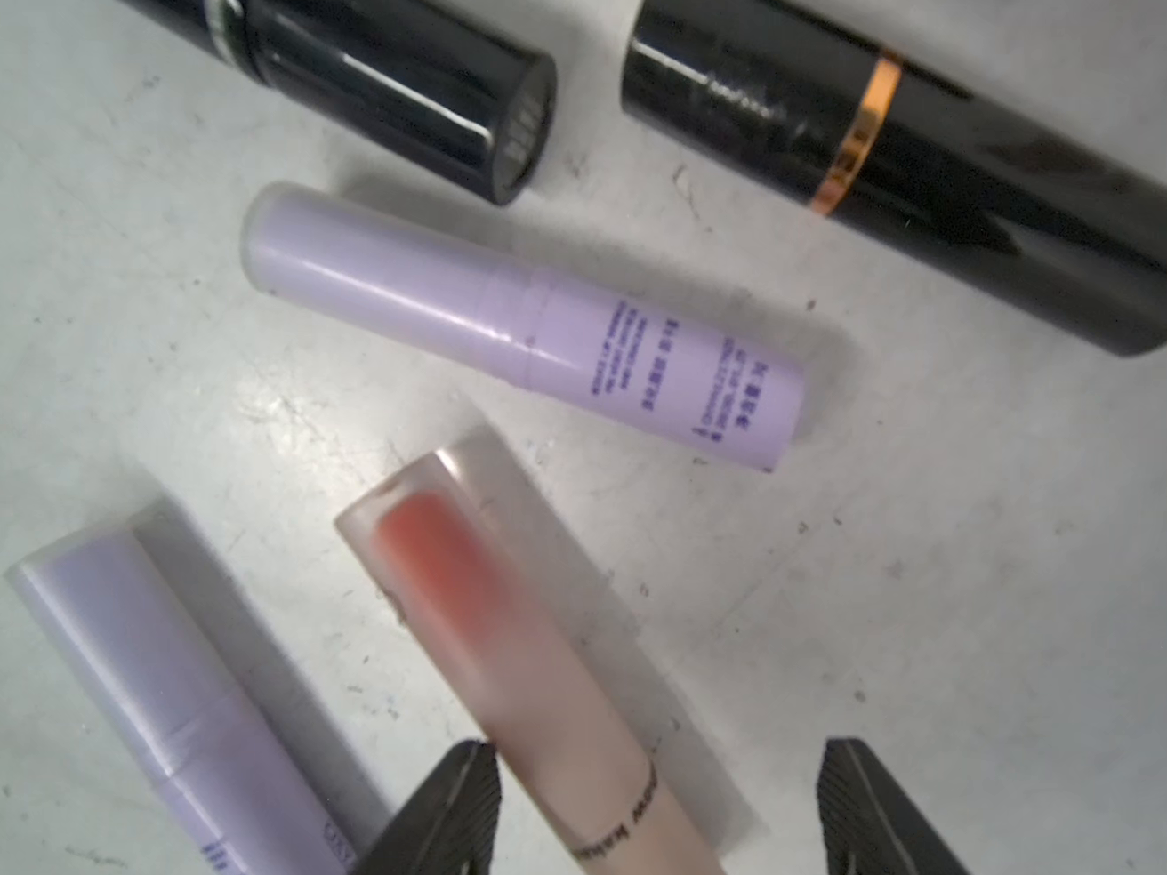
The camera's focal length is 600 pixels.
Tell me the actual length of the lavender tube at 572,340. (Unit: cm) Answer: 8.2 centimetres.
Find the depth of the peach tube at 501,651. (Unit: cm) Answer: 9.3 centimetres.
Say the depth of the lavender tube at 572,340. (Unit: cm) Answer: 8.4 centimetres.
